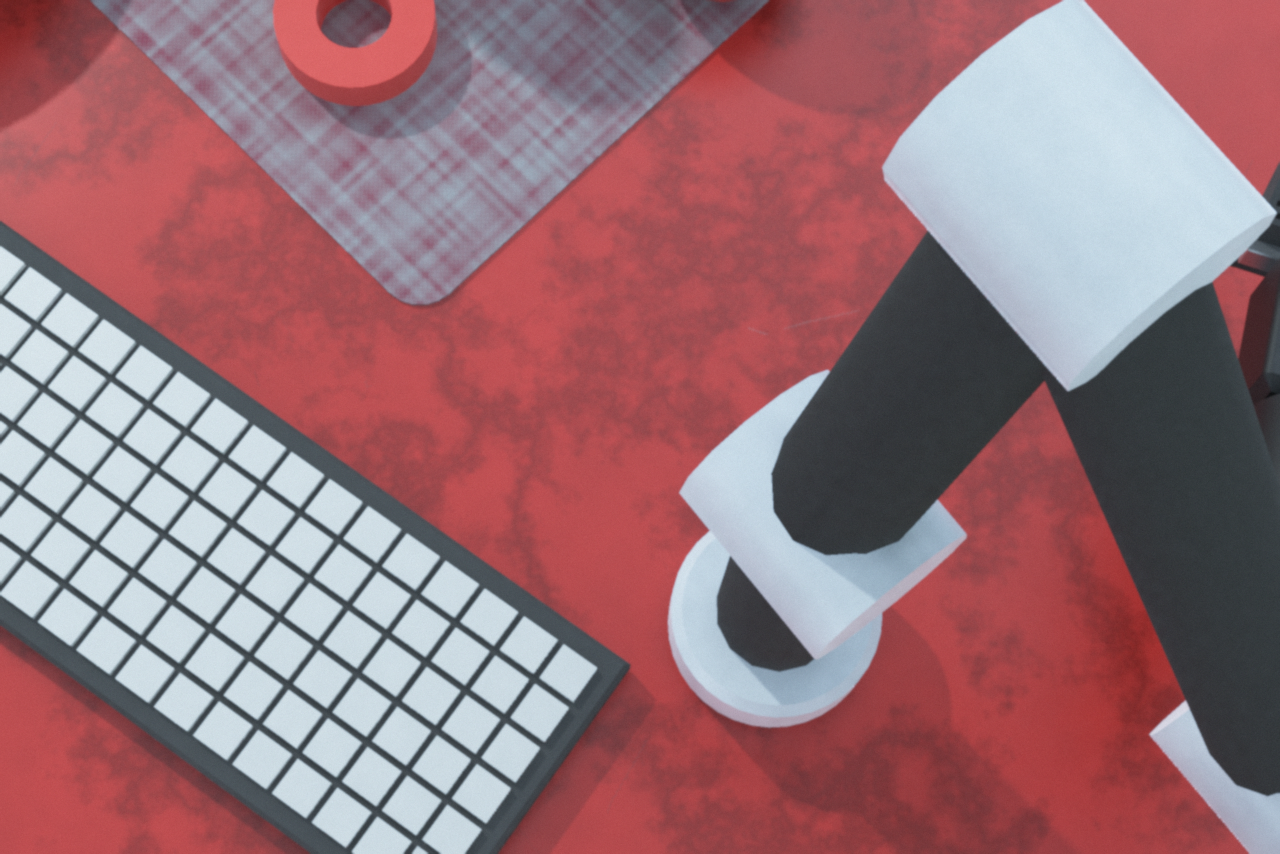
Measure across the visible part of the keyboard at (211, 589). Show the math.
Actual size: about 12.9 cm
Endpoints: (124, 715), (315, 443)
Size in pixels = sqrt((315 - 124)^2 + (715 - 443)^2) = 332 px
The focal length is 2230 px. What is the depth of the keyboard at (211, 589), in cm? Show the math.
Distance from the camera = focal length * actual size / size in pixels = 2230 * 12.9 / 332 = 86.6 cm
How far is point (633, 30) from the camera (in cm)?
95.7
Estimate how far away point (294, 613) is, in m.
0.869
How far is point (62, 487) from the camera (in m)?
0.880
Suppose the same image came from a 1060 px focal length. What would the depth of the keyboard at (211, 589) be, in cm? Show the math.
Distance from the camera = focal length * actual size / size in pixels = 1060 * 12.9 / 332 = 41.2 cm
